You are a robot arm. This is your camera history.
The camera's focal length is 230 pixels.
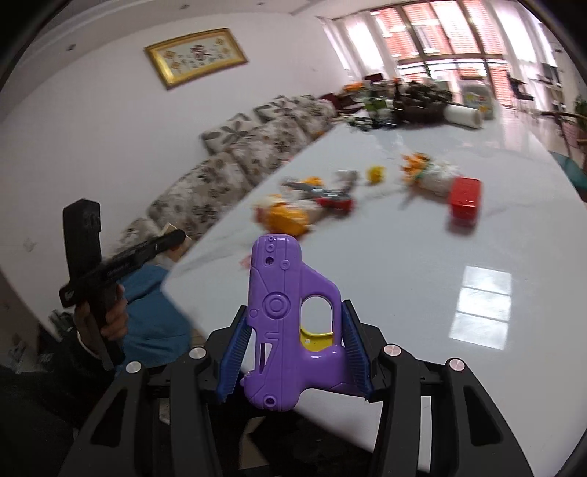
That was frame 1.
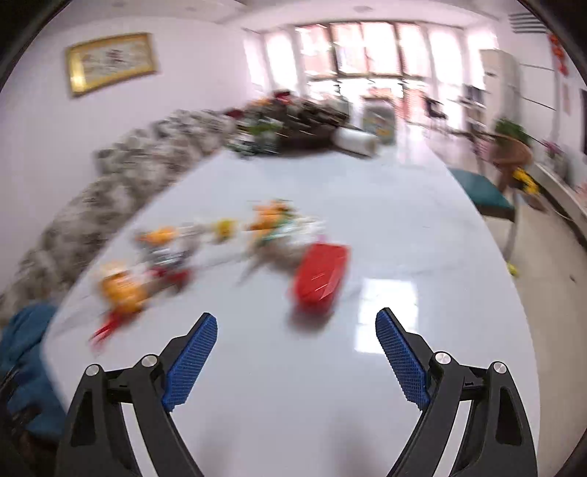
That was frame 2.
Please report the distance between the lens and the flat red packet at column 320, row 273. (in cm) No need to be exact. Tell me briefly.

Around 22 cm.

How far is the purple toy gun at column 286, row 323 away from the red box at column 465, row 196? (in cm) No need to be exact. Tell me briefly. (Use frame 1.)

About 27 cm apart.

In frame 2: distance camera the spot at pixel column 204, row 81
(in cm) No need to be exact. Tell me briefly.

207 cm from the camera.

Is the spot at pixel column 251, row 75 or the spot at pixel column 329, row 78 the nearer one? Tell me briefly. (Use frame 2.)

The spot at pixel column 251, row 75, it seems.

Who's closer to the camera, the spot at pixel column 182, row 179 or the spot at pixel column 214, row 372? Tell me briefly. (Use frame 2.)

Should be the spot at pixel column 214, row 372.

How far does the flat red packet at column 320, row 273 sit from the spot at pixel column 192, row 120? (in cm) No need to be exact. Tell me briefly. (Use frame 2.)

Looks like 250 cm.

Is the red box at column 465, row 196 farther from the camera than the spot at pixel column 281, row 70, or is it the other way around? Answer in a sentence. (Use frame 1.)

That's the spot at pixel column 281, row 70.

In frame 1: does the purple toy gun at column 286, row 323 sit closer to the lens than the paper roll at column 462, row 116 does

Yes.

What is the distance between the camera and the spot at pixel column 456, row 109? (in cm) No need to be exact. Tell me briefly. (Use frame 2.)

Roughly 274 cm.

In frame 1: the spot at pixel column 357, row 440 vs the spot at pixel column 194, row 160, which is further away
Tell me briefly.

the spot at pixel column 194, row 160

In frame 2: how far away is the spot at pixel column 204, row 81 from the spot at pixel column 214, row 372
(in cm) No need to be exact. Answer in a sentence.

It's about 318 cm.

